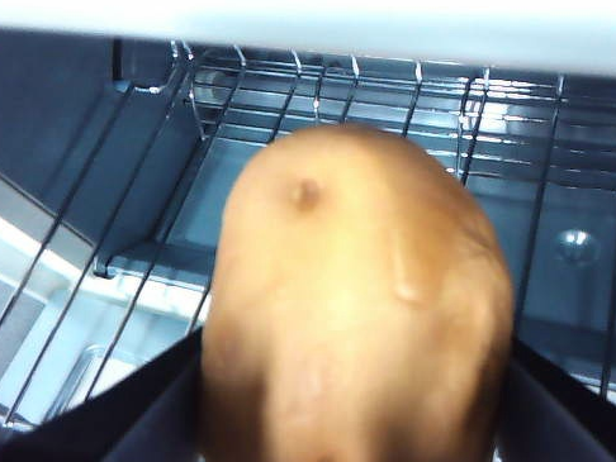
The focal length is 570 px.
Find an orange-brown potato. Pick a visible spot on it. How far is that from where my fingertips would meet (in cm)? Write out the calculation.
Where the fingertips would meet: pixel (356, 337), depth ≈ 13.4 cm
Orange-brown potato: pixel (354, 319), depth ≈ 8.3 cm
Ahead = object depth - fingertip depth = 8.3 - 13.4 = -5.1 cm
Right of the fingertips ≈ 0.0 cm
Down from the fingertips ≈ -1.2 cm
Total distance = sqrt(ahead^2 + right^2 + down^2) = sqrt((-5.1)^2 + 0.0^2 + (-1.2)^2) = 5.2 cm
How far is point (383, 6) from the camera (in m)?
0.060
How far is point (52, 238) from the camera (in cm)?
19.9
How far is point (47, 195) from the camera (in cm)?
19.5
